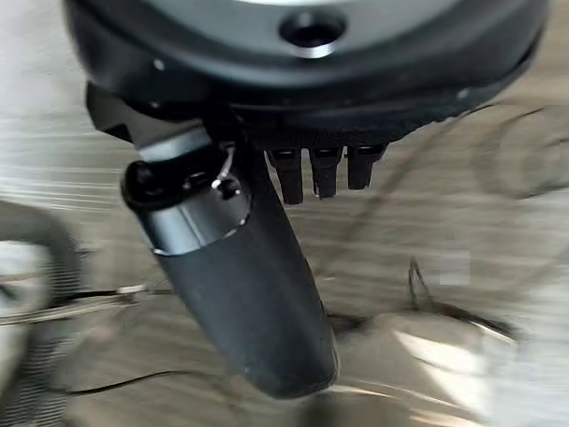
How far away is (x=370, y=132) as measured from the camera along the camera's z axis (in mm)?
70

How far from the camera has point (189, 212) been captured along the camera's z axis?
0.070m

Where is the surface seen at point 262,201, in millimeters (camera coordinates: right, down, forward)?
(-6, -3, 81)

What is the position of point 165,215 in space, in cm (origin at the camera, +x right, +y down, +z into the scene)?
(-2.9, 0.1, 7.0)

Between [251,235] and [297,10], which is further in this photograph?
[251,235]

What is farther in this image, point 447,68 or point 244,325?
point 244,325

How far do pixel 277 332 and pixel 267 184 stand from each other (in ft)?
0.168

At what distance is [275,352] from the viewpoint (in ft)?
0.329

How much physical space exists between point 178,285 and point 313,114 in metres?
0.060

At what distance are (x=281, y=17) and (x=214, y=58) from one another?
0.043ft

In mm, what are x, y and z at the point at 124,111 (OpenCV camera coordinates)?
(-36, -23, 65)

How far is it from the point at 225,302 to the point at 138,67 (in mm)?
63

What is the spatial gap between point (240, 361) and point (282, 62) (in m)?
0.094

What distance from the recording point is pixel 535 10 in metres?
0.047

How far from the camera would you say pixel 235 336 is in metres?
0.092

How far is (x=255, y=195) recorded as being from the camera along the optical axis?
78 mm

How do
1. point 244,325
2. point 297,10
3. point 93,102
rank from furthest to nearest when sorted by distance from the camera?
point 244,325 > point 93,102 > point 297,10

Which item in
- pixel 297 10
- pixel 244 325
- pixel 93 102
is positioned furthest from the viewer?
pixel 244 325

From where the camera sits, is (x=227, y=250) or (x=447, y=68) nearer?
(x=447, y=68)

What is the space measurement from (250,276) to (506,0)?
0.079 m

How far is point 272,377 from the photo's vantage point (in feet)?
0.349

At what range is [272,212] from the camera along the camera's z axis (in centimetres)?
8.6

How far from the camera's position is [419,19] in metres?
0.046
